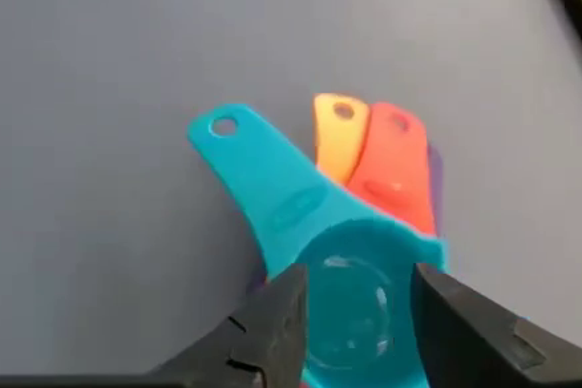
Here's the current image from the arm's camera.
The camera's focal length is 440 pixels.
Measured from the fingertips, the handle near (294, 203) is 5.4cm away.
